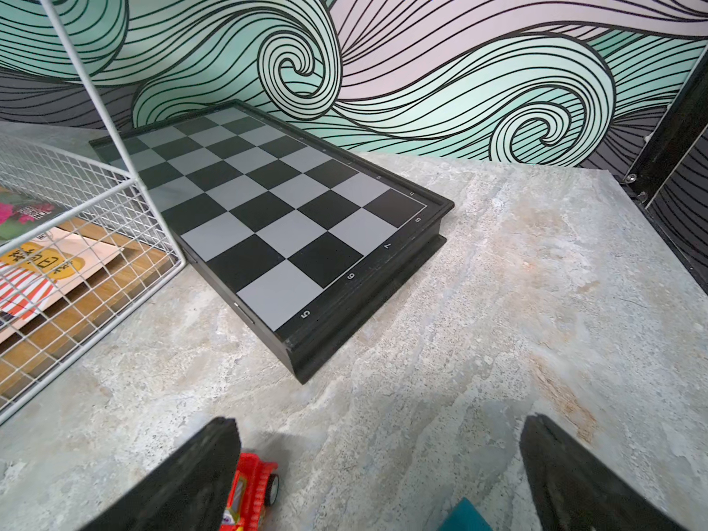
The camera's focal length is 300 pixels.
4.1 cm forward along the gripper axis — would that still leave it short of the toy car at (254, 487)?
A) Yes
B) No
B)
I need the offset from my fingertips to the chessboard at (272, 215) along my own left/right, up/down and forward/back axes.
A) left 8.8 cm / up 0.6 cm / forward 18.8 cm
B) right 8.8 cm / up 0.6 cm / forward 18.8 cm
A)
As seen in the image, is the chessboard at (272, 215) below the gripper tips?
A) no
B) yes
A)
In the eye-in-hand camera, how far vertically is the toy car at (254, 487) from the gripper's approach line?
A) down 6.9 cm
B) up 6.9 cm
A)
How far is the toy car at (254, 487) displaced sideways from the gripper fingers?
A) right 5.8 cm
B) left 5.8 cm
B)
